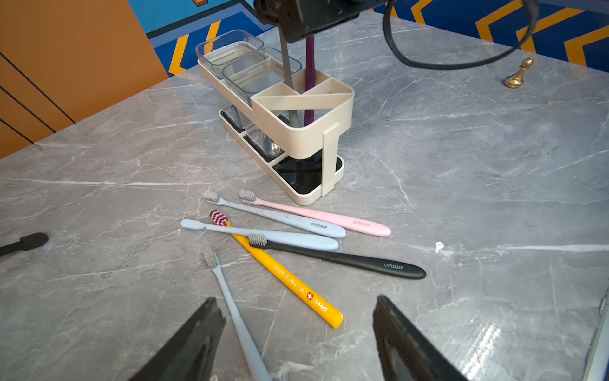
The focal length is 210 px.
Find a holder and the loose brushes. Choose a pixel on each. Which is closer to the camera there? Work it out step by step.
Holder: at (310, 138), depth ≈ 19.0 cm
Loose brushes: at (289, 235), depth ≈ 24.0 cm
Compare the depths: 19.0 < 24.0
Closer to the camera: holder
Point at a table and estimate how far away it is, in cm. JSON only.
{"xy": [494, 197], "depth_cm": 25.5}
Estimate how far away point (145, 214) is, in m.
0.283
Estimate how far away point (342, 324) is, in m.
0.198
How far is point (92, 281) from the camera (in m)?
0.239
